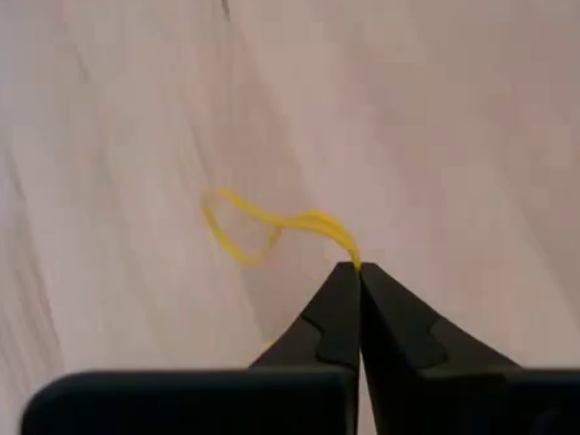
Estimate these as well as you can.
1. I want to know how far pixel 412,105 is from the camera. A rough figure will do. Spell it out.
two hundred seventeen millimetres
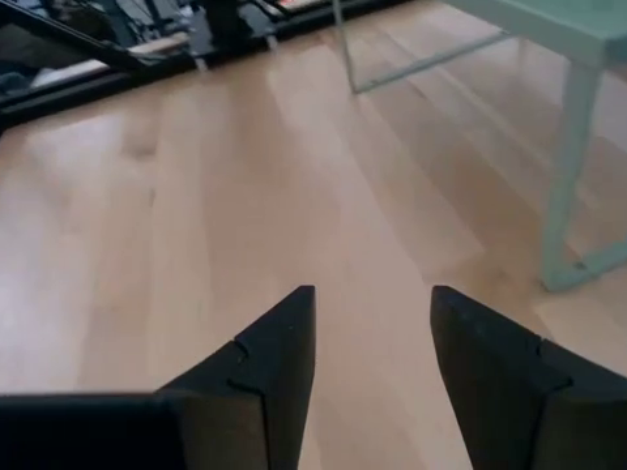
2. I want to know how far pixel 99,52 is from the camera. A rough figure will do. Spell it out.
five hundred ninety-five millimetres
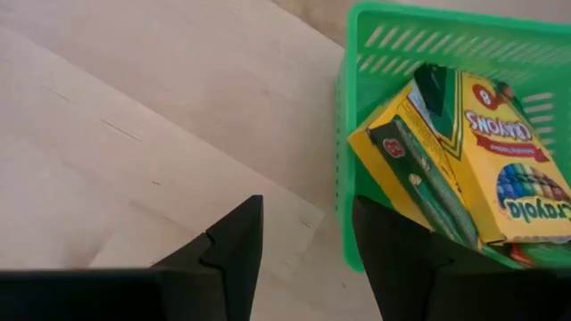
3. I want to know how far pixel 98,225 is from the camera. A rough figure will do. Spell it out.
one hundred fifty-six millimetres
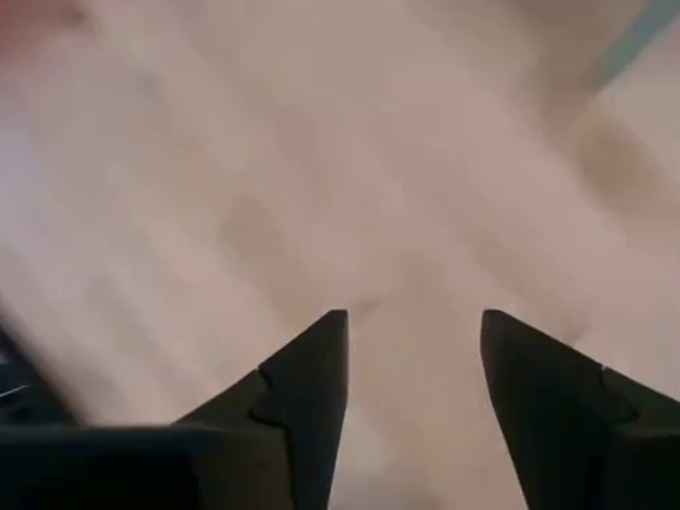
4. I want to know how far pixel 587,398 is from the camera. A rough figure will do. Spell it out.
sixty-two millimetres
